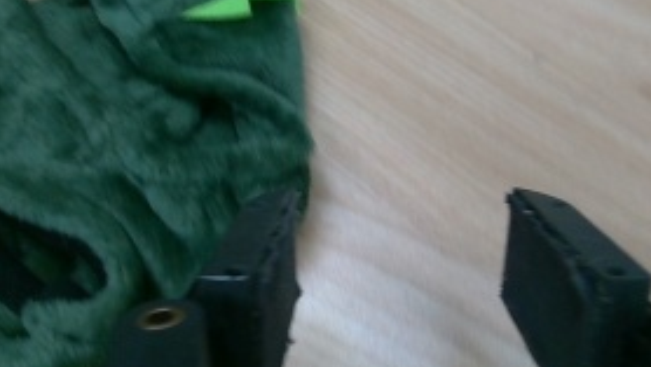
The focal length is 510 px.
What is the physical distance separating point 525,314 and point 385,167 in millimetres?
83

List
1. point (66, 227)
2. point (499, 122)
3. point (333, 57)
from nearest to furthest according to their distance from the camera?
1. point (66, 227)
2. point (499, 122)
3. point (333, 57)

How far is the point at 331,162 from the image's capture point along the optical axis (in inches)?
6.60

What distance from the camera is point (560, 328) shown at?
75 millimetres

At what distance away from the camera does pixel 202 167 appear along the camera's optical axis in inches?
5.76

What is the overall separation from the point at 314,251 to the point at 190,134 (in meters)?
0.056

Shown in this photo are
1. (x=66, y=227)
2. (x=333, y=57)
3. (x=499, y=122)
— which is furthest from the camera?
(x=333, y=57)

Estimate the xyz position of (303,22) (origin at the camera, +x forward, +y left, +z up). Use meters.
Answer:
(0.199, 0.008, 0.062)

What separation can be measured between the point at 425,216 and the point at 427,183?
12 mm

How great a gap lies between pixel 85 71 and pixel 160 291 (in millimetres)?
92

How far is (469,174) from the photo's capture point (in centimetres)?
16.1

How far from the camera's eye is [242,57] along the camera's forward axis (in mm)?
173

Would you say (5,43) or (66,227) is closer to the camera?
(66,227)

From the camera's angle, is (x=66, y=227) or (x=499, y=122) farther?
(x=499, y=122)

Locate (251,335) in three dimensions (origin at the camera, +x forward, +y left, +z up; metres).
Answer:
(0.073, 0.010, -0.022)

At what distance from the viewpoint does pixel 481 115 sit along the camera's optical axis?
17.1cm

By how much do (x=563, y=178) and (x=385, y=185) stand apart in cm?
5.7

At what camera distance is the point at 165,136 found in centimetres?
16.4

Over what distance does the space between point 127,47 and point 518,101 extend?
0.442 feet

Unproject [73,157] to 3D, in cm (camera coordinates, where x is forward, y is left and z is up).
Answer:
(15.2, 7.2, 0.7)

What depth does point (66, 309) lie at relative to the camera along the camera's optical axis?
0.408ft

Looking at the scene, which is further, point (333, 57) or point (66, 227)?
point (333, 57)

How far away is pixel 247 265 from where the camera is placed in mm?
75
